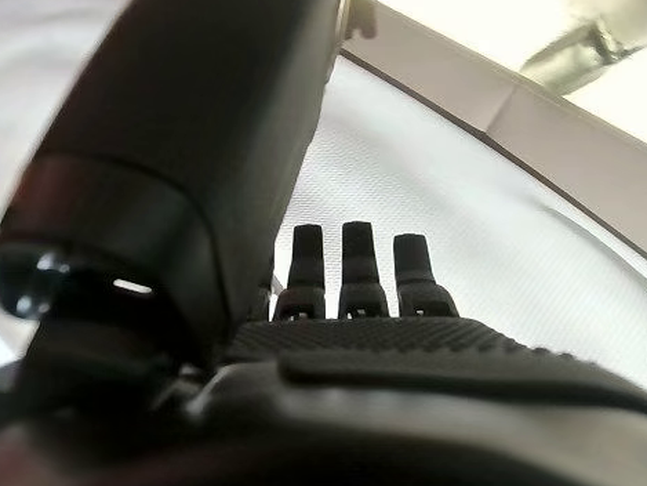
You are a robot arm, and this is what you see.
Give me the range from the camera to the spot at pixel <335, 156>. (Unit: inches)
15.1 inches
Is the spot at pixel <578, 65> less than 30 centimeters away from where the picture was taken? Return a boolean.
false
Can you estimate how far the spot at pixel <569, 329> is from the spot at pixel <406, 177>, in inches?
6.7 inches
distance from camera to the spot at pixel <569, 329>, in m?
0.324 meters
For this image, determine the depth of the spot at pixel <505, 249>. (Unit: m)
0.350 meters
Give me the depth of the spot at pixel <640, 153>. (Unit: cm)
39.6 centimeters
